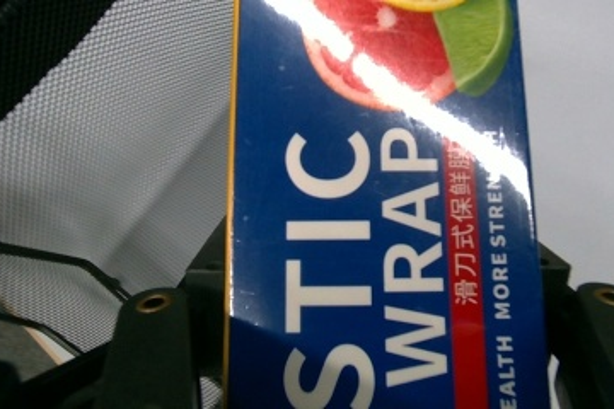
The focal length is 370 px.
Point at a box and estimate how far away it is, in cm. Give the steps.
Pixel: (377, 237)
Endpoints: (227, 204), (532, 204)
Span in the image = 532 - 227 = 305 px
Real span ≈ 5.8 cm
Depth = focal length × real span / span in the image = 370 × 5.8 / 305 = 7.0 cm
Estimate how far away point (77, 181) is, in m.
0.34
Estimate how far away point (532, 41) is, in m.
0.30
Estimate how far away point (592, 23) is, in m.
0.30
